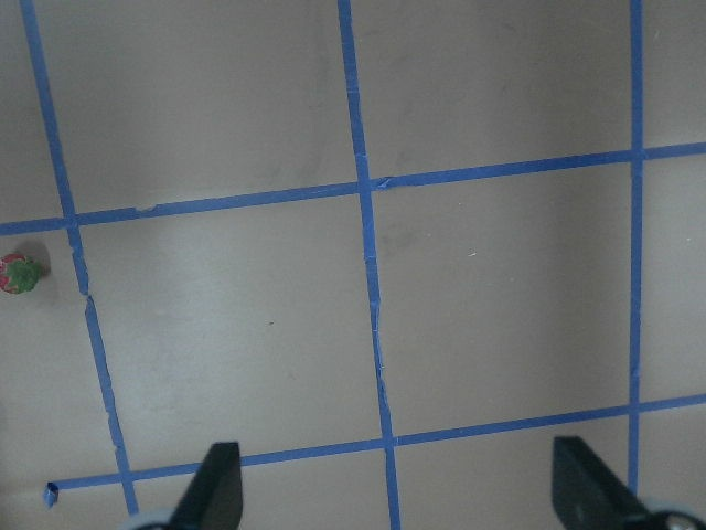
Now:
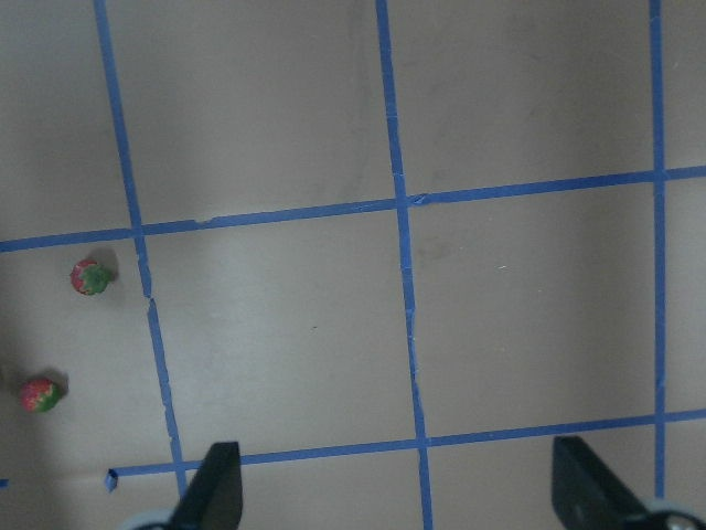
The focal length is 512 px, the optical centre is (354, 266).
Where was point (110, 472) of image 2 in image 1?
[50, 485]
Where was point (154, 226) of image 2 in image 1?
[90, 215]
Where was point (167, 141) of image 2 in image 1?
[99, 119]
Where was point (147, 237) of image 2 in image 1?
[81, 228]
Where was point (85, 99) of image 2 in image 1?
[3, 71]
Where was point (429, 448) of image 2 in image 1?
[396, 448]
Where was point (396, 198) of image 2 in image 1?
[359, 181]
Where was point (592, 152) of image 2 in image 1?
[567, 131]
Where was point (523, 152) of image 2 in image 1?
[494, 131]
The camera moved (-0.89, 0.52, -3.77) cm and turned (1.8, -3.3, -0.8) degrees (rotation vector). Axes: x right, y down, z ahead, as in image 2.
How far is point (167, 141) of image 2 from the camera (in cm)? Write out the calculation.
Same point in image 1: (99, 119)
Lens distortion: small
With the camera's turn undone = (99, 119) rotated by (-1.8, 3.3, 0.8) degrees = (139, 137)
Parallax in x = 139 - 167 = -28 px
Pixels from centre = 139 - 354 = -215 px
Depth = (focal length * move right - pixels from centre * move ahead) / parallax = (512 * (-0.89) - (-215) * (-3.77)) / (-28) = (-455.68 - 810.55) / (-28) = -1266.23 / (-28) = 45.2 cm
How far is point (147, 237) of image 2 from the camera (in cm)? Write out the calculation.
Same point in image 1: (81, 228)
Lens distortion: small
With the camera's turn undone = (81, 228) rotated by (-1.8, 3.3, 0.8) degrees = (119, 241)
Parallax in x = 119 - 147 = -28 px
Pixels from centre = 119 - 354 = -235 px
Depth = (focal length * move right - pixels from centre * move ahead) / parallax = (512 * (-0.89) - (-235) * (-3.77)) / (-28) = (-455.68 - 885.95) / (-28) = -1341.63 / (-28) = 47.9 cm
